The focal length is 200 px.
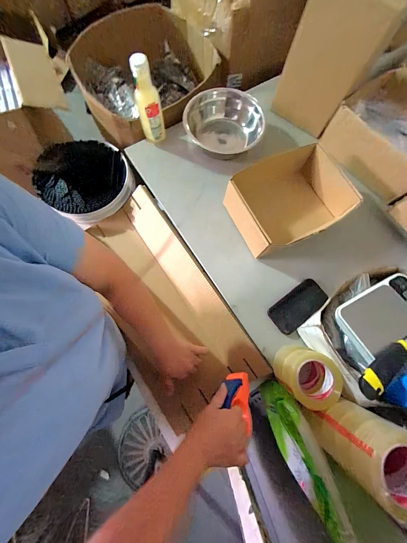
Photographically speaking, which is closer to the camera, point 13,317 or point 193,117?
point 13,317

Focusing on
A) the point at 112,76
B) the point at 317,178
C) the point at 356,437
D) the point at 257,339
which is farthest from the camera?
the point at 112,76

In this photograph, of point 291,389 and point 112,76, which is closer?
point 291,389

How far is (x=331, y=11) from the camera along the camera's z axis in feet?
1.563

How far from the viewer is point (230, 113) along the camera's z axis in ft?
2.297

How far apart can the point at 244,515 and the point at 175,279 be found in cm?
53.5

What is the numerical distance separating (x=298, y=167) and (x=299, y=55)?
1.174 ft

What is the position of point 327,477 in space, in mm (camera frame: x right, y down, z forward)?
(201, 335, 323)

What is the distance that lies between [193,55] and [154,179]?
24.40 inches

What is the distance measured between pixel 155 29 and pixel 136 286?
3.597 feet

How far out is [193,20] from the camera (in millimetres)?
756

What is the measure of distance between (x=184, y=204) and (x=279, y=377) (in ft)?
1.813

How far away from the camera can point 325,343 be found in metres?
0.435

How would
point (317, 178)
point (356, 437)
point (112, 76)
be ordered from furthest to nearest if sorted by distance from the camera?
point (112, 76) > point (317, 178) > point (356, 437)

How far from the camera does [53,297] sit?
0.241 m

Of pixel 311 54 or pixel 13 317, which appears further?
pixel 311 54

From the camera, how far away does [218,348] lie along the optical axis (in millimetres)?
561

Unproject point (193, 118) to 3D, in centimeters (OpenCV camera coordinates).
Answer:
(-3.2, -51.2, 66.6)

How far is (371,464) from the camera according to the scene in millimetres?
297

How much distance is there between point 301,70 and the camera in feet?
2.091

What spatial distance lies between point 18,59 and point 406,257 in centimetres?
160.0

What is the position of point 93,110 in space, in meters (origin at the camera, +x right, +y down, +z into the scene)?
(-0.382, -0.556, 0.688)

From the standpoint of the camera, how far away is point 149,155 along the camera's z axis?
0.665 metres
